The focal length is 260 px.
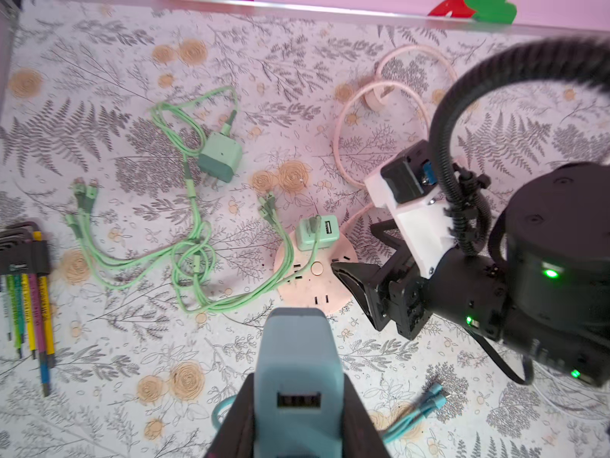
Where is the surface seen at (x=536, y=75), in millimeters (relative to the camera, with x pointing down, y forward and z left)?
(-41, 77, -67)

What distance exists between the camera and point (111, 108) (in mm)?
332

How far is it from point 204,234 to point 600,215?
0.321 metres

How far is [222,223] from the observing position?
319 millimetres

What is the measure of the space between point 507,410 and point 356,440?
381 mm

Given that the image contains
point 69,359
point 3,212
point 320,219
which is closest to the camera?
point 320,219

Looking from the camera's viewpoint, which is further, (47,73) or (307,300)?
(47,73)

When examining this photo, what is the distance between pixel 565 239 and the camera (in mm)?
111

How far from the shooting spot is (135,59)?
1.144 ft

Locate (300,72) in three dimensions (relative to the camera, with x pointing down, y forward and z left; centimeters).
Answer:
(-20.6, 37.1, 0.8)

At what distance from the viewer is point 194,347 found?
28.9cm

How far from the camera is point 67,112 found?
325mm

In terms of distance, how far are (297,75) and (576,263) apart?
1.183 feet

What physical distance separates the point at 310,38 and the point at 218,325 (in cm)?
39.1

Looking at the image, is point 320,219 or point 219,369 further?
point 219,369

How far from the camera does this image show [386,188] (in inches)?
7.40

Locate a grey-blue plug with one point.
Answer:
(296, 348)

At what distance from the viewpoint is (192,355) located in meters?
0.287
